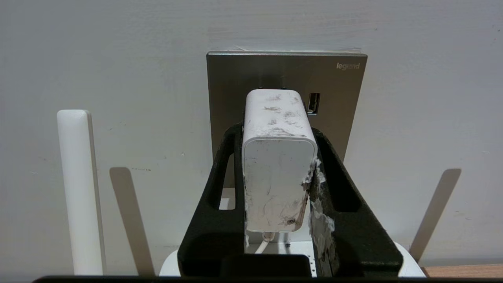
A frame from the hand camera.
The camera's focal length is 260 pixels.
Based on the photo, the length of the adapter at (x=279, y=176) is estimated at 0.062 metres.
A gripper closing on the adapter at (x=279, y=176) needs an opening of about 0.025 metres.
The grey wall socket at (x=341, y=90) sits 0.135 metres from the camera.
